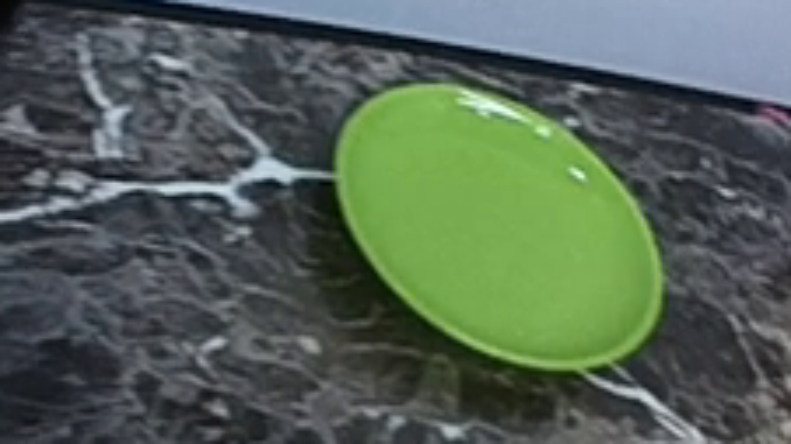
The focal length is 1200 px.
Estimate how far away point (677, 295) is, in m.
0.542
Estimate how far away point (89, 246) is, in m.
0.421
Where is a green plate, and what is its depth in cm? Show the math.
Position in the image: (488, 211)
Edge pixels: (362, 105), (636, 349)
Span in pixels = √((636 - 362)² + (349 - 105)²) = 367 px
Physical span ≈ 15.2 cm
Distance = focal length × physical span / span in pixels = 1200 × 15.2 / 367 = 49.7 cm
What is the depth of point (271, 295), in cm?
44.2
